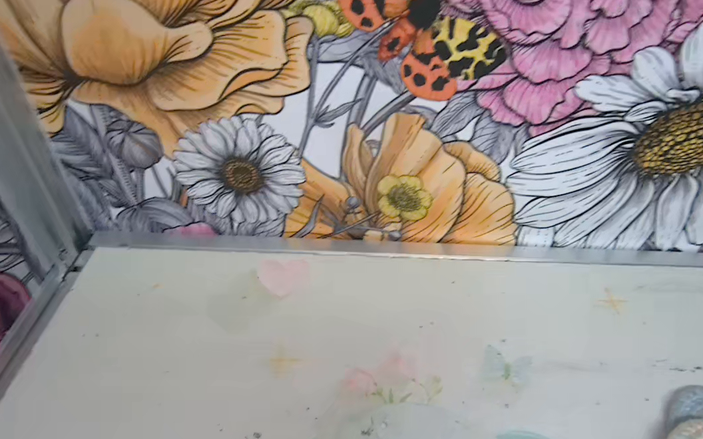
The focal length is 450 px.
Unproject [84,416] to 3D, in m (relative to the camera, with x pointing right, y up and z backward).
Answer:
(-0.194, -0.137, -0.349)

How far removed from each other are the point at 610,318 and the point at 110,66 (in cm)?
50.7

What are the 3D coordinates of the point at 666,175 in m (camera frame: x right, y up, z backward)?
(0.337, 0.044, -0.445)

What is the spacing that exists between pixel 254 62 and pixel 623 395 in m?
0.416

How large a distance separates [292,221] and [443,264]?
0.570ft

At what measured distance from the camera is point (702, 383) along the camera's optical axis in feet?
1.163

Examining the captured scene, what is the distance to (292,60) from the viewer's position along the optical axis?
0.408m

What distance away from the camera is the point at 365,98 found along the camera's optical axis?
16.58 inches

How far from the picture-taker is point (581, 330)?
39.8 centimetres

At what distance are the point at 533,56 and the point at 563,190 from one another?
148 millimetres

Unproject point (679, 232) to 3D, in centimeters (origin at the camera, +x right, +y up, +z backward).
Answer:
(38.9, -1.4, -48.7)

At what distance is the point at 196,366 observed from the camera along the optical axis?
38.0 centimetres

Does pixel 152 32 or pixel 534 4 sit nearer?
pixel 534 4

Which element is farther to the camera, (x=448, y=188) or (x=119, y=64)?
(x=448, y=188)

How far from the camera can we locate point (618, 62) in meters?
0.382

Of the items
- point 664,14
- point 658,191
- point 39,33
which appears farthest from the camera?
point 658,191

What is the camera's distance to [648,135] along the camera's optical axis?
41.9 centimetres

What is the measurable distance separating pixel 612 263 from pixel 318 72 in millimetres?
377

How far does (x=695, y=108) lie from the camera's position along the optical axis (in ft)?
1.313

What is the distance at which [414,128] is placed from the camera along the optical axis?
1.430 feet

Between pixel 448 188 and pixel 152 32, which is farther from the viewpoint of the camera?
pixel 448 188

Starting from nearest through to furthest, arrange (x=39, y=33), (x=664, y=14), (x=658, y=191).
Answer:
(x=664, y=14) < (x=39, y=33) < (x=658, y=191)

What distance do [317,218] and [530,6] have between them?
11.26 inches
